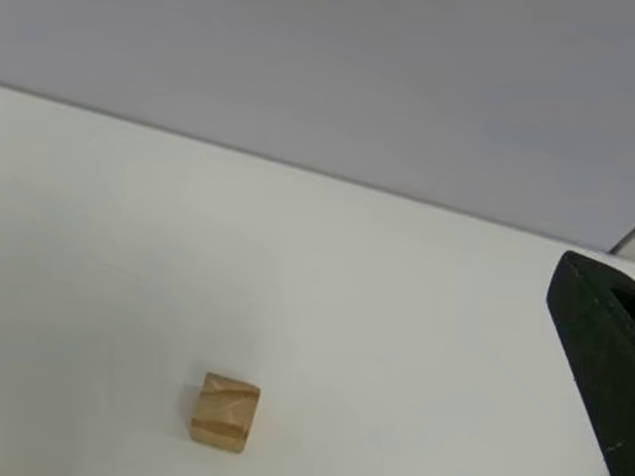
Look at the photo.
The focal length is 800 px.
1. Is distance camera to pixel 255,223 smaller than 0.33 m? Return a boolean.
False
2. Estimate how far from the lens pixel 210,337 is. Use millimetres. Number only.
383
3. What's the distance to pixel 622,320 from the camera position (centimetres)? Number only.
10.7
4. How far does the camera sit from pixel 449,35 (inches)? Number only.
13.0
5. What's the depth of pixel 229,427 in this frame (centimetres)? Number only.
33.1
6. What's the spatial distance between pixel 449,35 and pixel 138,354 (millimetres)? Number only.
194
